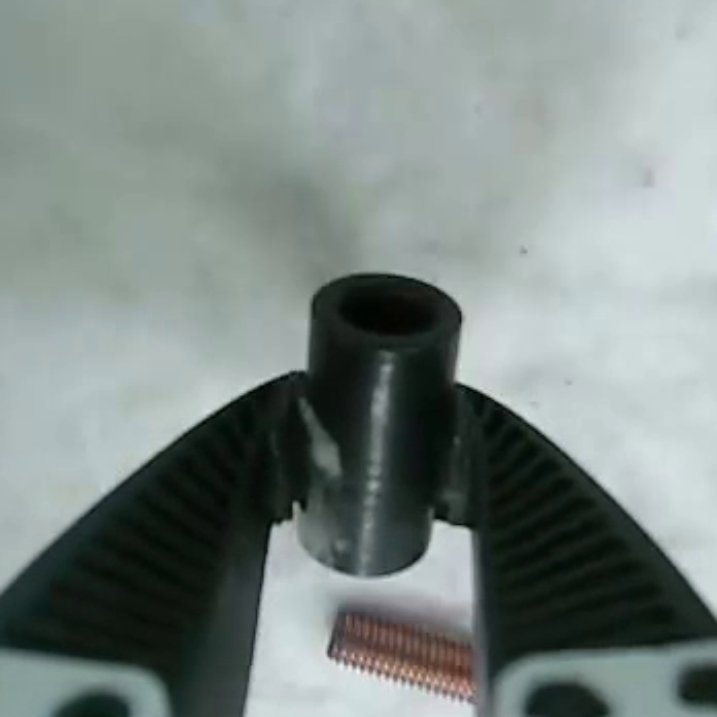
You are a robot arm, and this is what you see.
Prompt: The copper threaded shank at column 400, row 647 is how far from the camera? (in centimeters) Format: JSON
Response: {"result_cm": 15.4}

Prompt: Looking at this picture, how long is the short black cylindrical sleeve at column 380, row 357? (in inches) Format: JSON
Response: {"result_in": 1.4}

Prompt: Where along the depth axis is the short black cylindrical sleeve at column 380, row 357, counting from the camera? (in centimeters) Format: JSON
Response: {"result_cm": 10.2}

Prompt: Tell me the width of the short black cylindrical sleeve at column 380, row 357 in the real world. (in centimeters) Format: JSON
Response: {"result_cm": 1.8}

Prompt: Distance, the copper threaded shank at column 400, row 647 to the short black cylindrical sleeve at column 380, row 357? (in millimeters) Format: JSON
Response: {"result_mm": 75}

